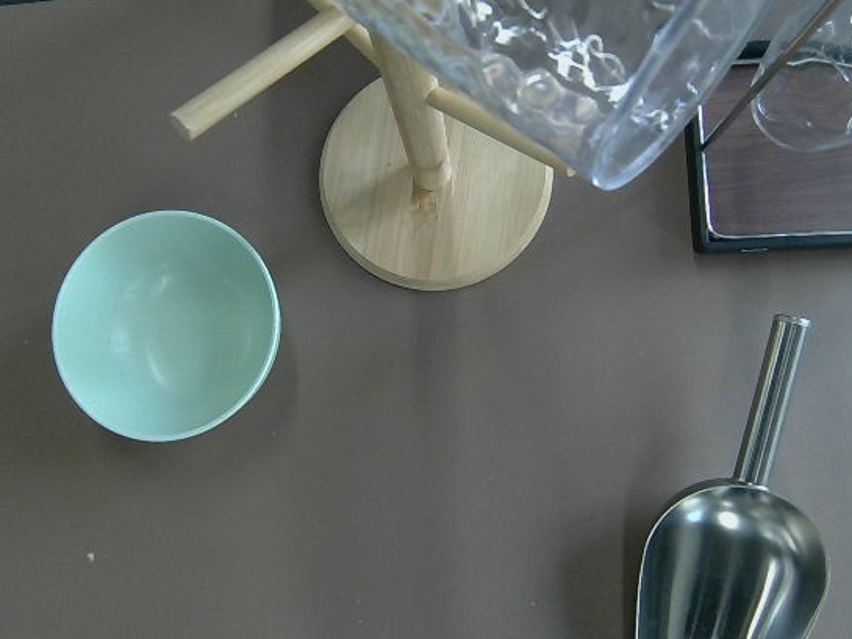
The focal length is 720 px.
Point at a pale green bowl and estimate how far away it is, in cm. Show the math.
Pixel: (166, 325)
Endpoints: (166, 211), (166, 441)
Size in the image = 441 - 211 = 230 px
True size ≈ 13.4 cm
Depth = focal length · true size / size in the image = 720 · 13.4 / 230 = 41.9 cm
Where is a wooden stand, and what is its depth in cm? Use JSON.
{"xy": [436, 185], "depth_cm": 45.2}
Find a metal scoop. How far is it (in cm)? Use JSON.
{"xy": [726, 583], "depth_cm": 40.7}
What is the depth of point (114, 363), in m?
0.445
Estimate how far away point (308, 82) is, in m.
0.488
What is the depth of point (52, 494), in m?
0.466
